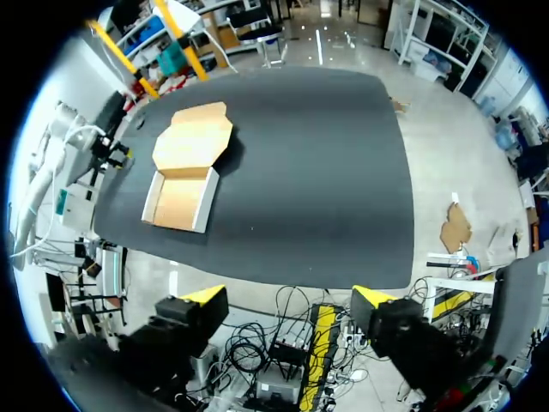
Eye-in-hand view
Work out how far pixel (153, 241) is from the camera's viewpoint. Answer in inches.
Maybe 15.2 inches.

Work out how far pixel (174, 107) is from the camera's viewpoint. Answer in inches.
Maybe 20.1 inches.

Work out how far pixel (340, 98) is from the camera's viewpoint. Answer in inches.
Maybe 16.6 inches.

Work out how far pixel (313, 237) is from the camera's viewpoint. Answer in inches.
Maybe 13.6 inches.

Work out how far pixel (410, 211) is from the camera's viewpoint. Answer in inches.
Maybe 13.1 inches.

Work out how far pixel (209, 222) is from the camera's viewpoint. Answer in inches.
Maybe 14.8 inches.

